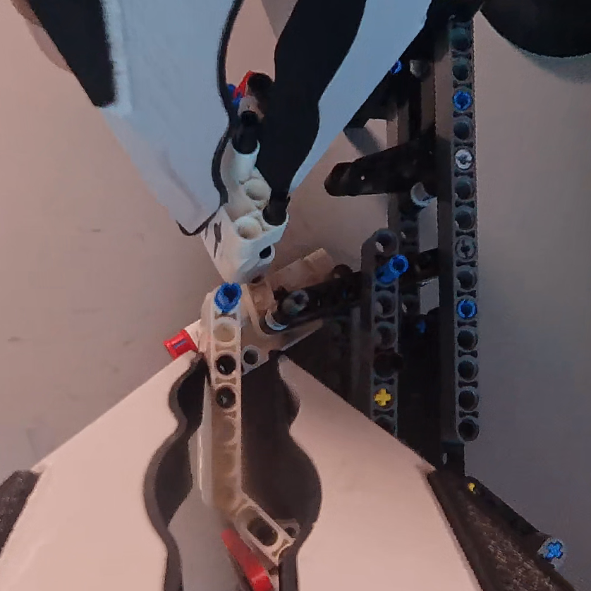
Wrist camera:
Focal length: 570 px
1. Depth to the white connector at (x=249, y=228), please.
15.2 cm
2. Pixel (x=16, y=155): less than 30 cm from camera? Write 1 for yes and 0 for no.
1
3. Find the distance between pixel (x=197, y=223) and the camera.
15.3 cm
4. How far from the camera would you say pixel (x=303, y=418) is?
10.8 cm
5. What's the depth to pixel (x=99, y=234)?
19.1 cm
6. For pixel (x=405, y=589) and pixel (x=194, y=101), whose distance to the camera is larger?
pixel (x=194, y=101)
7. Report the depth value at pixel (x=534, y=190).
28.0 cm
